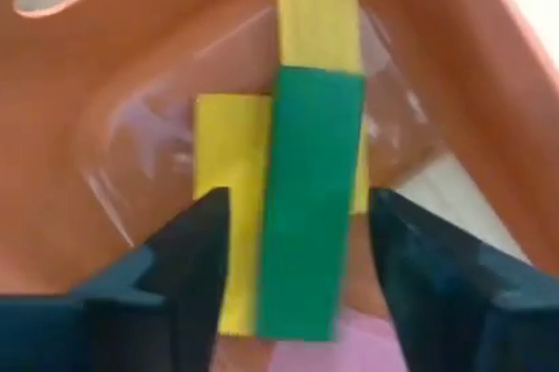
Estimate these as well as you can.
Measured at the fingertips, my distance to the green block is 3 cm.
